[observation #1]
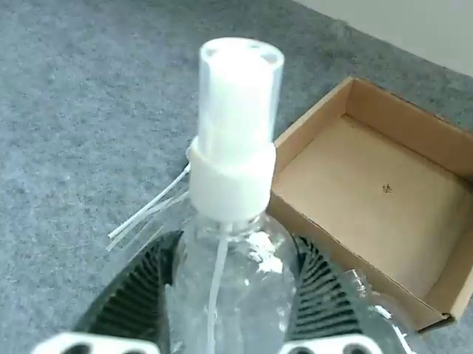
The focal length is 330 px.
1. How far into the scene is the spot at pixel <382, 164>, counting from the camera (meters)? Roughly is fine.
0.30 metres.
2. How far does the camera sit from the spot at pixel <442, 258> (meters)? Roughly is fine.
0.24 metres.
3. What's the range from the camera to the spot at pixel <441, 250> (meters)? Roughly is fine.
0.25 metres.
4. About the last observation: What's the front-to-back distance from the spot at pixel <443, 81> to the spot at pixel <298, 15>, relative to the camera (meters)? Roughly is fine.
0.07 metres.
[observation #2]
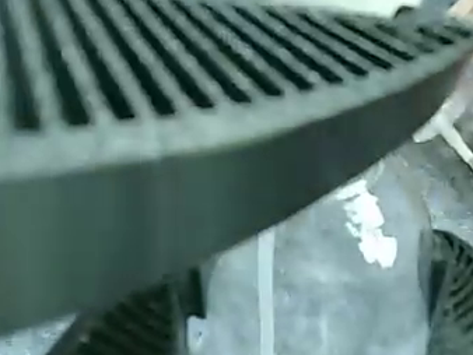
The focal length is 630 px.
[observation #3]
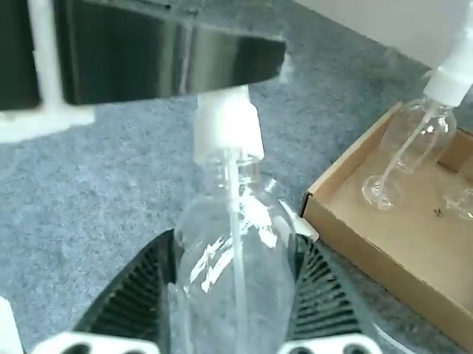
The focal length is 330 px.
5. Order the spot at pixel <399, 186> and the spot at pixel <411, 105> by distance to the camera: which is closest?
The spot at pixel <411, 105>.
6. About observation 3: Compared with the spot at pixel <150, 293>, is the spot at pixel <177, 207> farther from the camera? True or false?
True.
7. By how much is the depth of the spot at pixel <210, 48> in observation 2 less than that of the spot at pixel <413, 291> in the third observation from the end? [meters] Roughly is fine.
0.16 metres.
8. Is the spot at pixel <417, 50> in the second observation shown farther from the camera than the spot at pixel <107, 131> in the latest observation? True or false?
False.
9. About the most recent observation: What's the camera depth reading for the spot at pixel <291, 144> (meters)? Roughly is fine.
0.33 metres.
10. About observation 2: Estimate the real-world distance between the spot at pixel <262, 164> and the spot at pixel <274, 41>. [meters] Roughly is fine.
0.02 metres.
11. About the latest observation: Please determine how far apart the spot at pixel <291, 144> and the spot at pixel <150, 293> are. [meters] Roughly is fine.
0.26 metres.
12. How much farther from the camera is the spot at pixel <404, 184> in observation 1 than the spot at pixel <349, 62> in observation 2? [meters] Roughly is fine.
0.21 metres.
